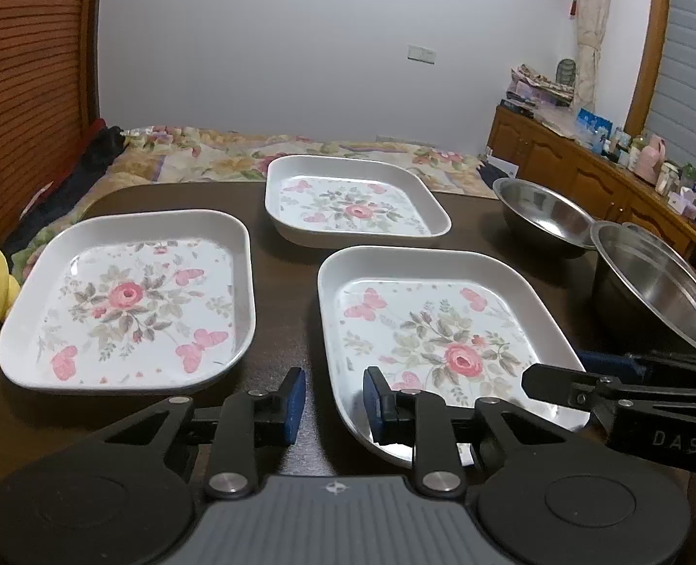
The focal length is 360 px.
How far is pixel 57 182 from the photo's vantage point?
2.227 ft

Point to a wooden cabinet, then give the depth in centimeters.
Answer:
(581,169), 135.8 centimeters

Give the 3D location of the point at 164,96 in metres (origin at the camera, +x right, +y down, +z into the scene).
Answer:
(-1.005, -1.039, 1.613)

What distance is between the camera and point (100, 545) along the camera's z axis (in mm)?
35

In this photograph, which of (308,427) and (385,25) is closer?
(308,427)

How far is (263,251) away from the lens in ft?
0.80

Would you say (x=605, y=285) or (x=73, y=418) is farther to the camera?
(x=605, y=285)

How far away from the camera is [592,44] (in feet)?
4.47

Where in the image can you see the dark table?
[281,296]

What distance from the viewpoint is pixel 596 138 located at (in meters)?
1.35

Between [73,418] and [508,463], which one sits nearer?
[508,463]

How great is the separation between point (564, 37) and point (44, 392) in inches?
108.94

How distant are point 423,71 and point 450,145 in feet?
1.69

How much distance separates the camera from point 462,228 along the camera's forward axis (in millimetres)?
322

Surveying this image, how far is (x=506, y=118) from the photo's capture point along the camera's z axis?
1.88m

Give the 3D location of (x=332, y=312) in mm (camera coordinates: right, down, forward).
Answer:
(-9, 17, 198)

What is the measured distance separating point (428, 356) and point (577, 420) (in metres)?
0.09

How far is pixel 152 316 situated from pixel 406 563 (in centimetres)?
18.1

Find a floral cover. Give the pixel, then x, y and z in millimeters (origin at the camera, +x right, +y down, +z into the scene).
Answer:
(236, 150), at (-372, -449, 1121)

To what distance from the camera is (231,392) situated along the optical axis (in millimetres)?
155
